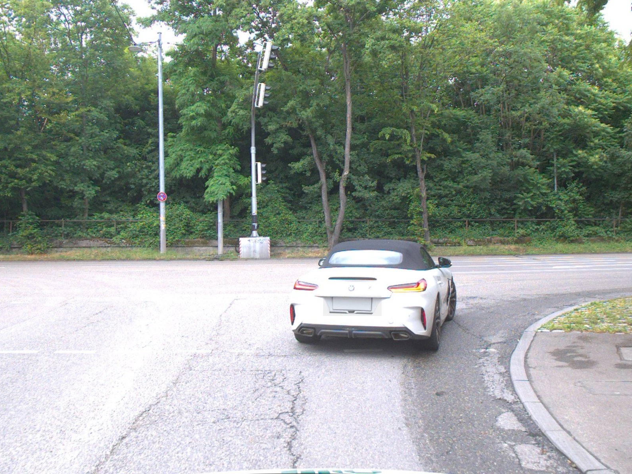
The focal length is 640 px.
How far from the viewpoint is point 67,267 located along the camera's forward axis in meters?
25.3

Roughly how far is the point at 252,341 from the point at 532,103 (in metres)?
27.0

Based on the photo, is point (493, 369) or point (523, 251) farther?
point (523, 251)

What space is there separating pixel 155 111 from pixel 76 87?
225 inches

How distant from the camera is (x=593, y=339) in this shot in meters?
8.25

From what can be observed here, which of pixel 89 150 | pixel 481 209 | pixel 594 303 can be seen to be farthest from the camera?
pixel 481 209

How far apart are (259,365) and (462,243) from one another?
2568 centimetres

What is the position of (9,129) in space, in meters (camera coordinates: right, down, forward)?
(-14.73, -4.90, 30.19)

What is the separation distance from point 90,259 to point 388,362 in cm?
2430

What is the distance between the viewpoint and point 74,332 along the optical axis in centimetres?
915

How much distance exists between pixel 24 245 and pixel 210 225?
8800 mm

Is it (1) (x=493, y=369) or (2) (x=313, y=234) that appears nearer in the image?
(1) (x=493, y=369)

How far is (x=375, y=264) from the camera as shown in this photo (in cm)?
784

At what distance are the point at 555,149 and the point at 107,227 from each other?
22.9 meters

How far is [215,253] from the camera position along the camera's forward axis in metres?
30.7

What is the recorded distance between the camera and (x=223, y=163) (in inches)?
1209

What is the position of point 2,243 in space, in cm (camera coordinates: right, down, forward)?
(-1504, 28, 3023)

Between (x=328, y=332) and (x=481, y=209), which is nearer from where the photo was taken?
(x=328, y=332)

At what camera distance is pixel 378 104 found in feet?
104

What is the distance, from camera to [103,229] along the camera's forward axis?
31268 mm

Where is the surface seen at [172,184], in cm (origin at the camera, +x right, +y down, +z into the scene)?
(-743, -259, 3284)

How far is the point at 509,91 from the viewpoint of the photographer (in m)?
33.3

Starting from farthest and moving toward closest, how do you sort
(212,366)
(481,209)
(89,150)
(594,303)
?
(481,209) > (89,150) > (594,303) > (212,366)
